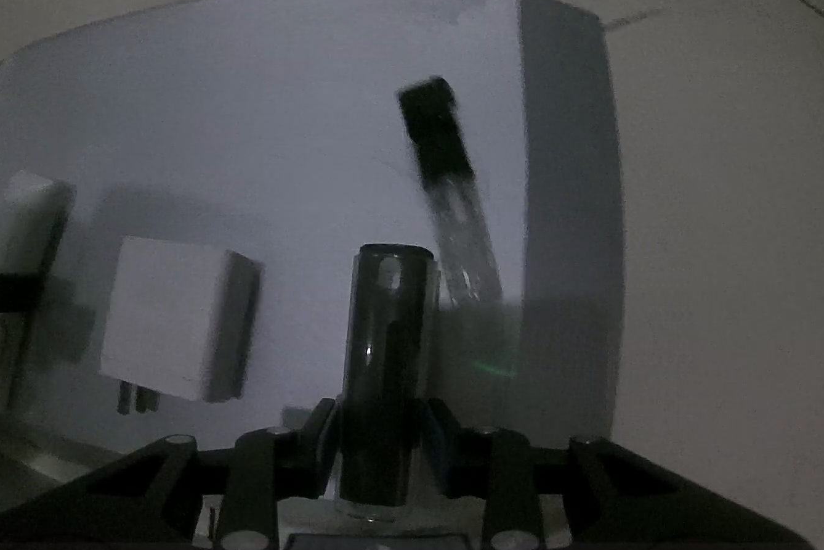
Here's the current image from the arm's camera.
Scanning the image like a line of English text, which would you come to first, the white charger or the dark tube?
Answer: The white charger.
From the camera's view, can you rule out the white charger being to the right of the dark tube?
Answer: Yes.
